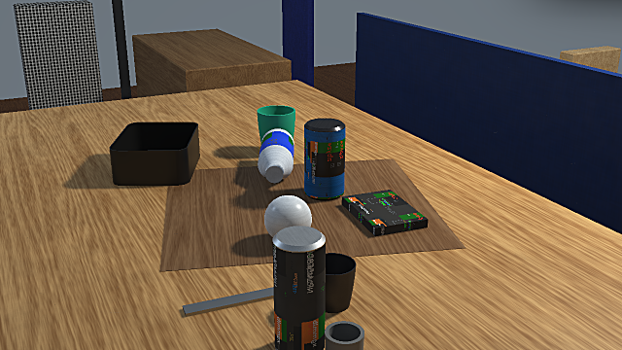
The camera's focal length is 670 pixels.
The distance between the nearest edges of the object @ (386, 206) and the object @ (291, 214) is 9 cm.
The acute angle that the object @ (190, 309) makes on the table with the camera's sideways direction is 22°.
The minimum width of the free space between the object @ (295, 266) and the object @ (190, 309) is 8 cm.
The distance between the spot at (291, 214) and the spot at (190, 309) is 20 cm.
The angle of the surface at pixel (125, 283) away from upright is 90°.
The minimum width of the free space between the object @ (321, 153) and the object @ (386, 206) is 2 cm.
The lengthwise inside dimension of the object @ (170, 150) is 16 cm.
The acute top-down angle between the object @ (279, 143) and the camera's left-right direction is 89°.
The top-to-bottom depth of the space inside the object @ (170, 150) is 6 cm.
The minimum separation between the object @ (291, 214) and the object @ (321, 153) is 11 cm.
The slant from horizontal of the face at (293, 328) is 90°.
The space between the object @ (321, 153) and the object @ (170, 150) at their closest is 20 cm.
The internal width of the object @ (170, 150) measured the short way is 13 cm.
